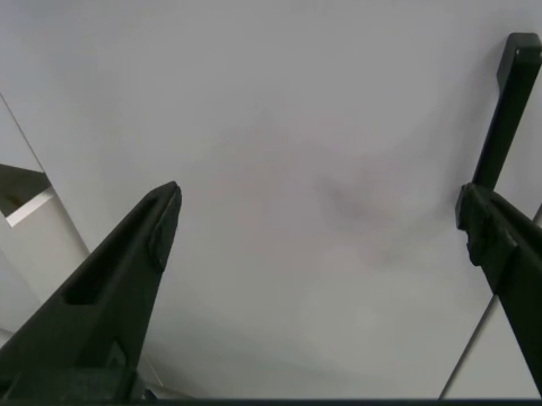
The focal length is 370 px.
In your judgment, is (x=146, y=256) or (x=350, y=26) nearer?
(x=146, y=256)

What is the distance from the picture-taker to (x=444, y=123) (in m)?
0.188

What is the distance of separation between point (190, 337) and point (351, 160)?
348 millimetres

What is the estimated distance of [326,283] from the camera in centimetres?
30.3

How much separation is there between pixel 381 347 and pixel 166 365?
36.6 centimetres

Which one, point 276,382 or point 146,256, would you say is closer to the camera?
point 146,256

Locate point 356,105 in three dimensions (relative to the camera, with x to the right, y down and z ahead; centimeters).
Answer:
(4.7, -5.4, 20.1)

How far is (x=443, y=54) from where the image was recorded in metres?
0.169

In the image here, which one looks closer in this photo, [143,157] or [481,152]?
[481,152]

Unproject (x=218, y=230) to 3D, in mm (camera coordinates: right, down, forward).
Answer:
(-44, 23, 314)

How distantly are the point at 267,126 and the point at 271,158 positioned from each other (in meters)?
0.023

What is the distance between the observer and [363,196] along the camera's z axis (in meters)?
0.237

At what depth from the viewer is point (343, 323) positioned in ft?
1.076

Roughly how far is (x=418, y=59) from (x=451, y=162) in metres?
0.061

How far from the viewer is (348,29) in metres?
0.179

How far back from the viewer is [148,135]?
275mm

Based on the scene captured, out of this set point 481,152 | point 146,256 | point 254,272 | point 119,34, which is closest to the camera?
point 146,256

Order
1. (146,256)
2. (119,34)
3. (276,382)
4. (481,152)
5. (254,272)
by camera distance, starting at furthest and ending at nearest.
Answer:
1. (276,382)
2. (254,272)
3. (119,34)
4. (481,152)
5. (146,256)

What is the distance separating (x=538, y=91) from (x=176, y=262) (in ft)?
1.047

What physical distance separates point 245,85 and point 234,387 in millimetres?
446

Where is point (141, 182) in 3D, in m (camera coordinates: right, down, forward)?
(-0.106, -0.017, 0.311)

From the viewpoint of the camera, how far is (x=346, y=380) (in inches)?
15.34

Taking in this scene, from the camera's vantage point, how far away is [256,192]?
0.886ft
